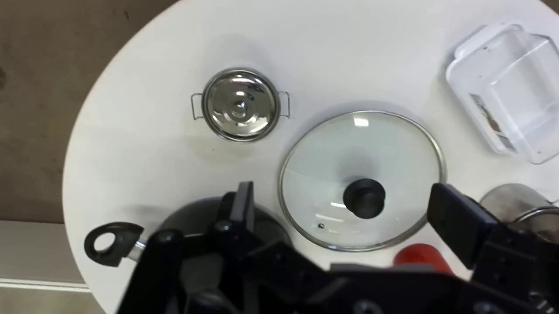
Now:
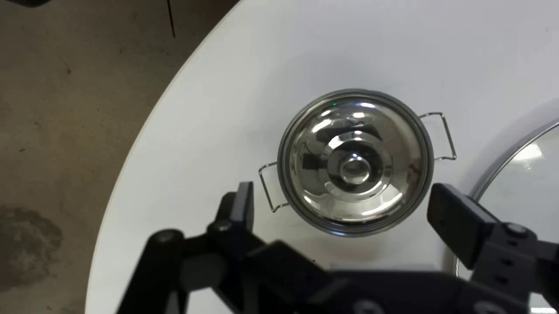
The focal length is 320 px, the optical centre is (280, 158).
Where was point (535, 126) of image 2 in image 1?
[343, 113]
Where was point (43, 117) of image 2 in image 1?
out of view
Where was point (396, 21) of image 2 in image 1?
[293, 34]
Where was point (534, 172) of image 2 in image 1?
[336, 136]
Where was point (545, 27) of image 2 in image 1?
[363, 65]
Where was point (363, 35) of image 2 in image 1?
[273, 36]
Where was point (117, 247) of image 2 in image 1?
[97, 115]
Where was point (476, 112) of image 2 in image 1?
[319, 98]
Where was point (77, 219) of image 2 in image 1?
[22, 66]
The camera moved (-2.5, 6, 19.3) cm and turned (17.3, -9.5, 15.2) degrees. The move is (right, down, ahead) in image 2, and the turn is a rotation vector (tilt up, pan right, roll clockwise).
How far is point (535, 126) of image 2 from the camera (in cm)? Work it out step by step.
Match in image 1: (343, 113)
Lens distortion: small
Without the rotation = (343, 113) rotated by (-17.3, 9.5, -15.2) degrees = (398, 187)
Parallax in x = 398 - 535 = -137 px
Pixels from centre = 398 - 280 = 118 px
Depth = (focal length * move right - pixels from centre * move ahead) / parallax = (320 * (-2.5) - 118 * 19.3) / (-137) = (-800 - 2277.4) / (-137) = -3077.4 / (-137) = 22.5 cm
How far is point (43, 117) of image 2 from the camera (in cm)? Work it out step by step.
Match in image 1: out of view, so can't triangulate
Estimated depth ~ 110.1 cm
